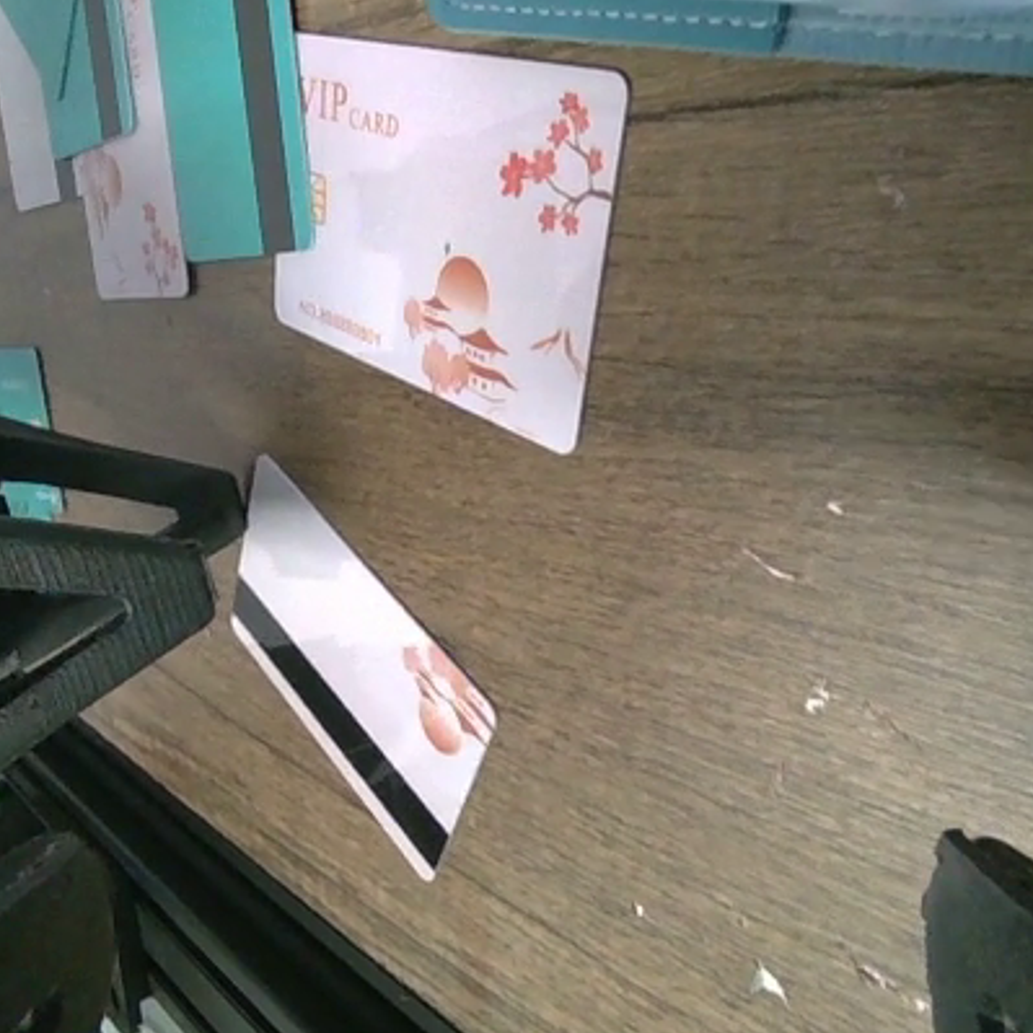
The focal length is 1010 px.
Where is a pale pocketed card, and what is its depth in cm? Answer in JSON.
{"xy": [399, 721], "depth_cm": 20.7}
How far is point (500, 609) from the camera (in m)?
0.175
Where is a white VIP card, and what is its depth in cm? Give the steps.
Position in the image: (464, 169)
Edge pixels: (421, 387), (464, 55)
Size in the image = sqrt((464 - 421)^2 + (387 - 55)^2) = 335 px
Physical size: about 5.3 cm
Depth = focal length * physical size / size in the image = 1010 * 5.3 / 335 = 16.0 cm
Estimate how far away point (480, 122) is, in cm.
15.2
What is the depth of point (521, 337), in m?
0.156
